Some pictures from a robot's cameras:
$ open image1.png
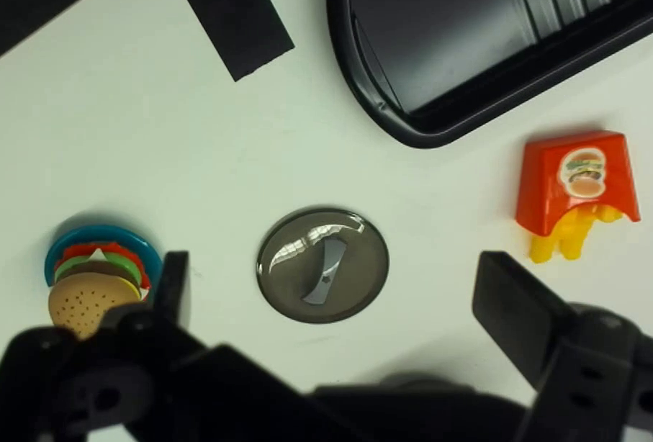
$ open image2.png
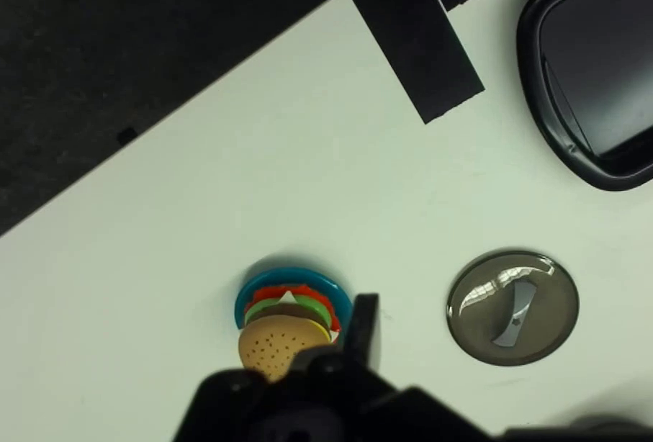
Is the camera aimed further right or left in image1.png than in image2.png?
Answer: right
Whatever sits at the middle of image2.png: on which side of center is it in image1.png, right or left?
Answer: left
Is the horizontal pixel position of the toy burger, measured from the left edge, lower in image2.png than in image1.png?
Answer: no
